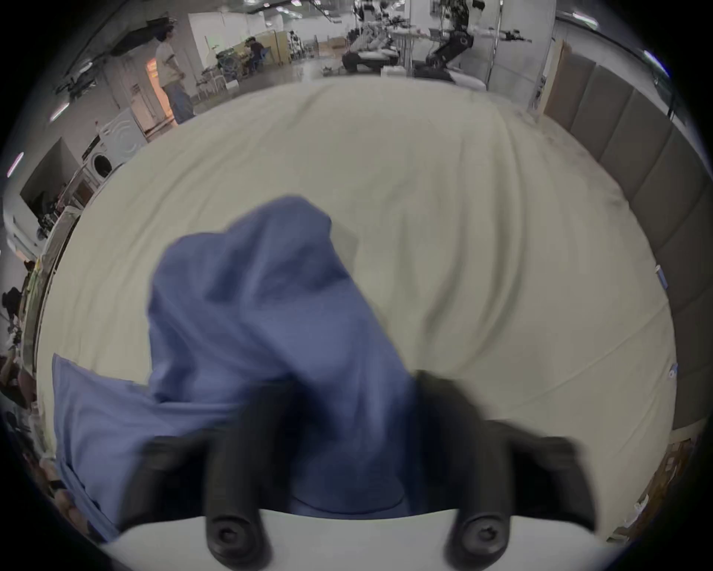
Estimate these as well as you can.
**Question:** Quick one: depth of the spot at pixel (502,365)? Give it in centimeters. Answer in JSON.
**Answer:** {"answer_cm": 10.8}

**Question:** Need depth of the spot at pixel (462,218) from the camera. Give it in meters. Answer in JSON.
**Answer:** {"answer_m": 0.156}

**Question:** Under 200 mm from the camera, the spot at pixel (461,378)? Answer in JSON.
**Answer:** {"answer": true}

